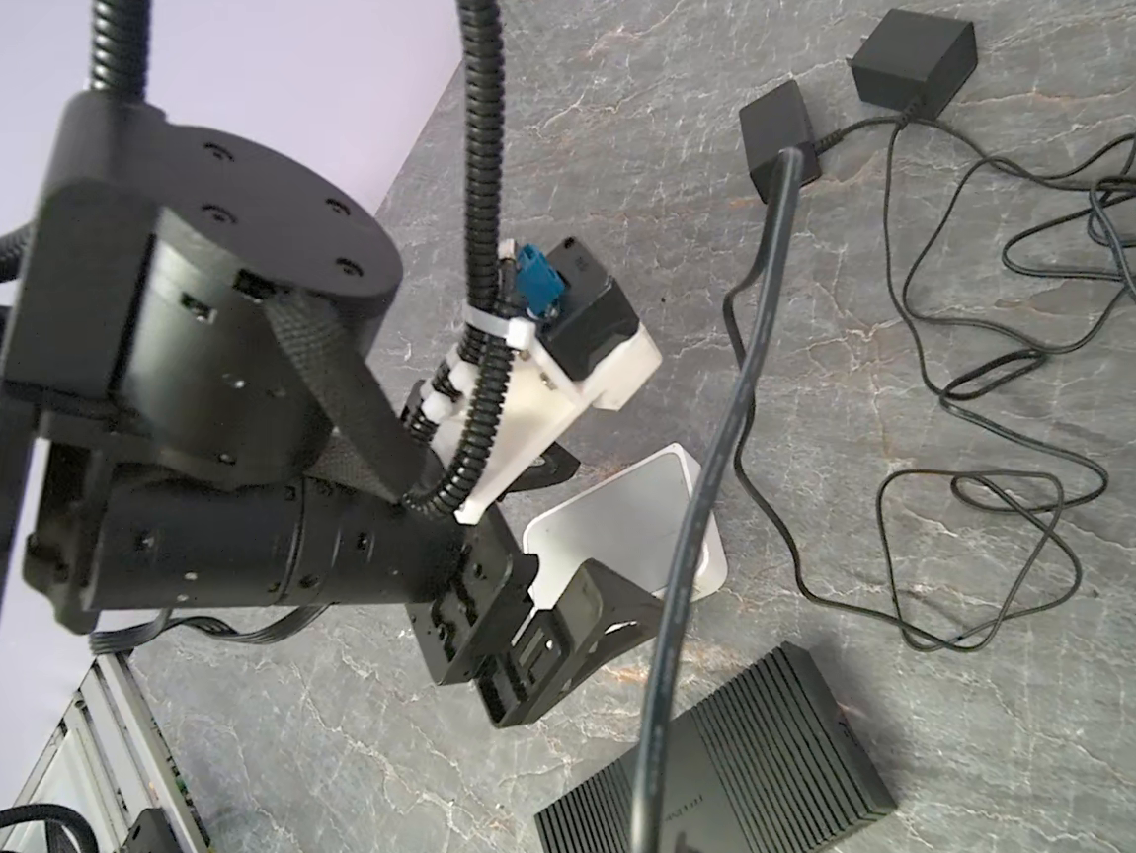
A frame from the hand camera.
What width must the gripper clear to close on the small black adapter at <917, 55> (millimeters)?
57 mm
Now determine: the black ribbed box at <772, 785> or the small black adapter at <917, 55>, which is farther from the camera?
the small black adapter
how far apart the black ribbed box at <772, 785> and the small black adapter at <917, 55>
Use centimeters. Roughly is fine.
33 cm
